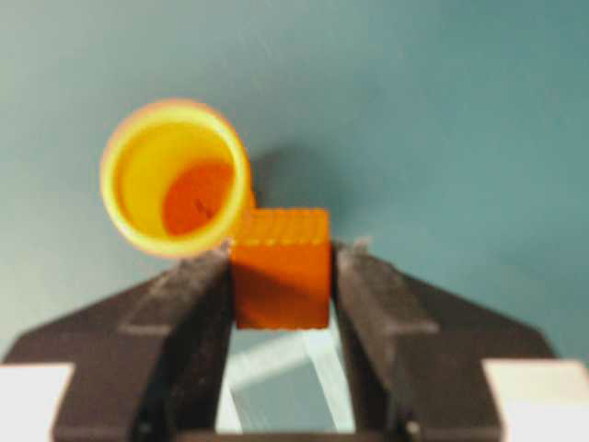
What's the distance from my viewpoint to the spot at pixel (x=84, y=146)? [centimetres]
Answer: About 31.7 cm.
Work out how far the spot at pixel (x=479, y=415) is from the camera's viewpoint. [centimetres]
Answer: About 7.7 cm.
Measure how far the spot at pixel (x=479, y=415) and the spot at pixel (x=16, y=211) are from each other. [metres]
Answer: About 0.291 m.
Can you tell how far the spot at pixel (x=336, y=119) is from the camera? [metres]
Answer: About 0.308 m.
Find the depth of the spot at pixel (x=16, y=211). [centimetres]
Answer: About 31.3 cm.
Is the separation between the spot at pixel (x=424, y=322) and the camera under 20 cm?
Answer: Yes.
